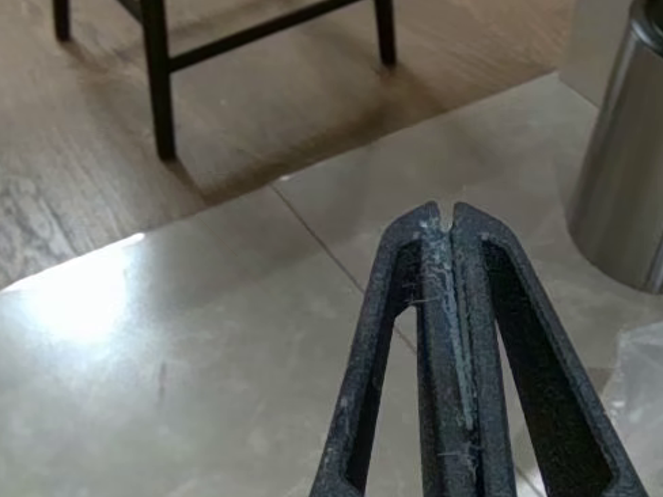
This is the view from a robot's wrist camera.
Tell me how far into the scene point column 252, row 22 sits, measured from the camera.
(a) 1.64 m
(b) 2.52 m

(a)

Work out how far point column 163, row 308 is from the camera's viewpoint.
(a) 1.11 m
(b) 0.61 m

(a)

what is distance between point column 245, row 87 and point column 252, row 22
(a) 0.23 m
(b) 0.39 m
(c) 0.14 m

(a)

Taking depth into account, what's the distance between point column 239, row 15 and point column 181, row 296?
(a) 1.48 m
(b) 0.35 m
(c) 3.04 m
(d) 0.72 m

(d)

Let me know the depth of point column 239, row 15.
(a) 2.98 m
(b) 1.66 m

(b)

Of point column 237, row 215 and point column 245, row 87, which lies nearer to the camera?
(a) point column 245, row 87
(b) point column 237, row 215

(b)

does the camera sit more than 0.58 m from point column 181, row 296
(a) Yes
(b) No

(a)

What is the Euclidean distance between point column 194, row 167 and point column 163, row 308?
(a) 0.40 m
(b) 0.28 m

(b)

